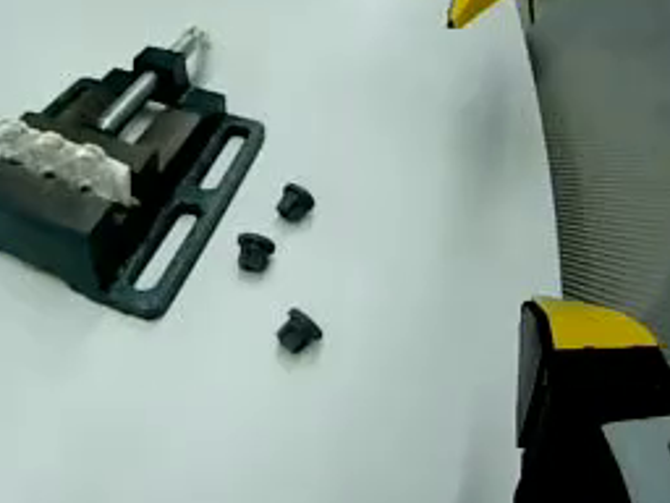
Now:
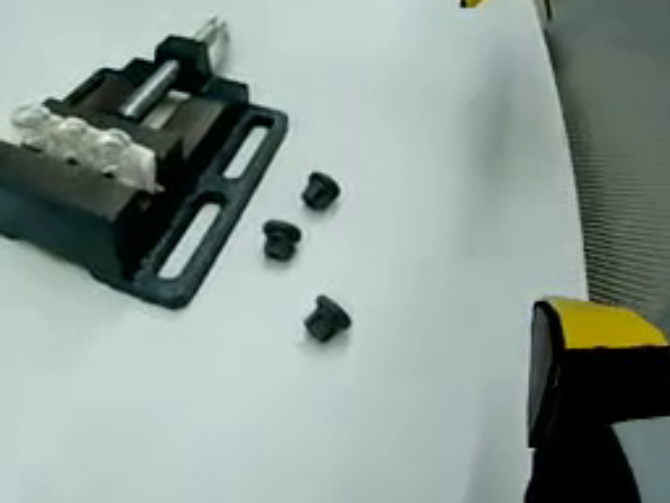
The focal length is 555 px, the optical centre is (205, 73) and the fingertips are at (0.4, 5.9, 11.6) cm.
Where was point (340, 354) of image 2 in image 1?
[312, 364]
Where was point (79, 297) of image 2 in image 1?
[59, 307]
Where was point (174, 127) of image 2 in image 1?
[149, 140]
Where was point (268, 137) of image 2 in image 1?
[244, 147]
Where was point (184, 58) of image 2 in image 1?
[161, 70]
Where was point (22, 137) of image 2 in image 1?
[0, 151]
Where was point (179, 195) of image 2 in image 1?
[155, 206]
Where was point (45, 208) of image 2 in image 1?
[23, 221]
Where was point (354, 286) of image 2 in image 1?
[326, 298]
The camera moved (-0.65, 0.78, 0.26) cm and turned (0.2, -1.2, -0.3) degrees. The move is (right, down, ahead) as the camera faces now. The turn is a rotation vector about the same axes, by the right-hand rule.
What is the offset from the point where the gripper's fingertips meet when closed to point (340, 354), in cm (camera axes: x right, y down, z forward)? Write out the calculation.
Same point in image 1: (312, 364)
Lens distortion: too large to triangulate
Estimated depth ≈ 20.5 cm
Right of the camera ≈ 5.6 cm
Down from the camera ≈ 11.7 cm
Offset = (right, down, depth) - fingertips = (5.6, 11.7, 20.5) - (0.4, 5.9, 11.6) = (5.2, 5.8, 8.9) cm
Would the fingertips close on that exact spot? no
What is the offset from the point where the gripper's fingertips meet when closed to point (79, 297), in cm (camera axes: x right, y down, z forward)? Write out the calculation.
Same point in image 1: (59, 307)
Lens distortion: too large to triangulate
Estimated depth ≈ 23.1 cm
Right of the camera ≈ -5.7 cm
Down from the camera ≈ 10.1 cm
Offset = (right, down, depth) - fingertips = (-5.7, 10.1, 23.1) - (0.4, 5.9, 11.6) = (-6.1, 4.2, 11.5) cm
Would the fingertips close on that exact spot? no
